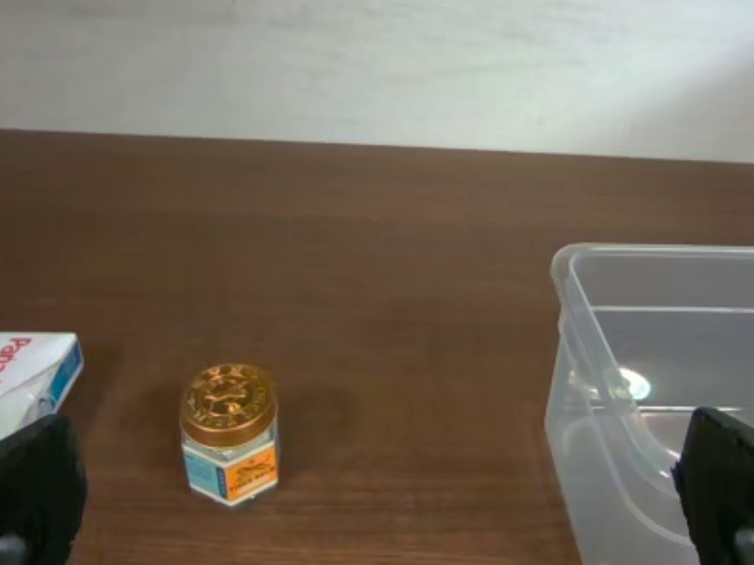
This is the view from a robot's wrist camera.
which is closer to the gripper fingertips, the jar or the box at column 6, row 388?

the jar

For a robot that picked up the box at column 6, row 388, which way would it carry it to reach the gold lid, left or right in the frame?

right

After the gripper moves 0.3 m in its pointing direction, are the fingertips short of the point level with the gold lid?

no

